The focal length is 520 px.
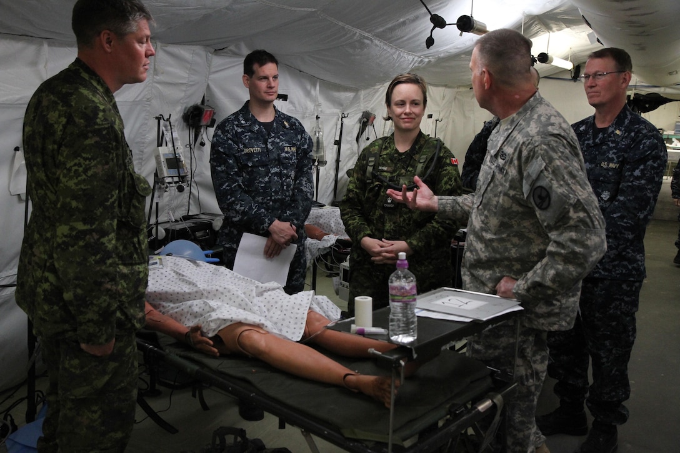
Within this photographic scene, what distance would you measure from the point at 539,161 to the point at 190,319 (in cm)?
153

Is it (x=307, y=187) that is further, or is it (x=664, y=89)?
(x=664, y=89)

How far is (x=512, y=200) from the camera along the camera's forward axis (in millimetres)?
1702

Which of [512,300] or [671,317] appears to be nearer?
[512,300]

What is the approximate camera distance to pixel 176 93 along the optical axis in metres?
4.09

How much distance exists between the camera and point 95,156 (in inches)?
55.8

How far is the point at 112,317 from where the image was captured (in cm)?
151

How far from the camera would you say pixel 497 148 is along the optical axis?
1.79 meters

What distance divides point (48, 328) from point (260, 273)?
146cm

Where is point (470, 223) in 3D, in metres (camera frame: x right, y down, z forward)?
(0.47, -0.01, 1.89)

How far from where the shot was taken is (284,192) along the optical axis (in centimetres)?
303

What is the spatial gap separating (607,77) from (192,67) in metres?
3.00

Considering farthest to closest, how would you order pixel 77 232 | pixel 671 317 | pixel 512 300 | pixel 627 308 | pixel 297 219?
pixel 671 317 > pixel 297 219 > pixel 627 308 > pixel 512 300 > pixel 77 232

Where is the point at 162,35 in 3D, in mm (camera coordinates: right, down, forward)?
(-1208, -1299, 3557)

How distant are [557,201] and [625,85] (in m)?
1.28

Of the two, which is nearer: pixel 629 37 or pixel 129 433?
pixel 129 433

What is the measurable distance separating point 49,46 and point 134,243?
2.16 metres

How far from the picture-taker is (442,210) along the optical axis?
212cm

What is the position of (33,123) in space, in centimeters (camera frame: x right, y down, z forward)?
(-87, -29, 149)

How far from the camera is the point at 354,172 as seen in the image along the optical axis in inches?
103

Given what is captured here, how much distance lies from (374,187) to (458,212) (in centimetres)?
54

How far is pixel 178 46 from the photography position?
12.8 ft

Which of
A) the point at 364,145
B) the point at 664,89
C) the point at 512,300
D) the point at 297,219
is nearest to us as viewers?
the point at 512,300
